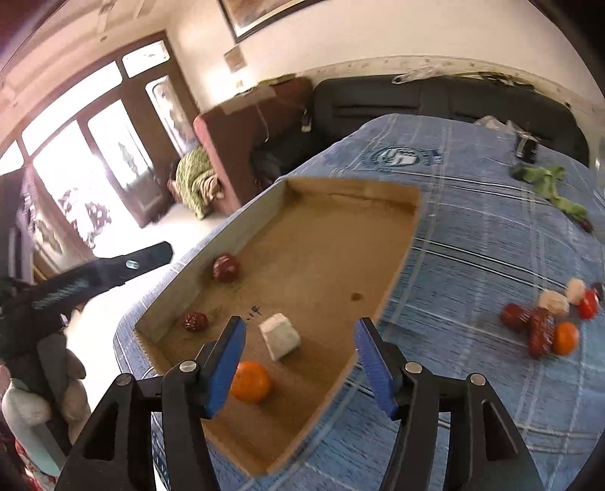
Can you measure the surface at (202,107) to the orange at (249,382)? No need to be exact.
364 cm
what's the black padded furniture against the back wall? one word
Sofa
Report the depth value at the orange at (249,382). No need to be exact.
14 cm
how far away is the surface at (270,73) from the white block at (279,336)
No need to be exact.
237 cm
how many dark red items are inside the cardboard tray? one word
Two
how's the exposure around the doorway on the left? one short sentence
It's blown out by bright daylight.
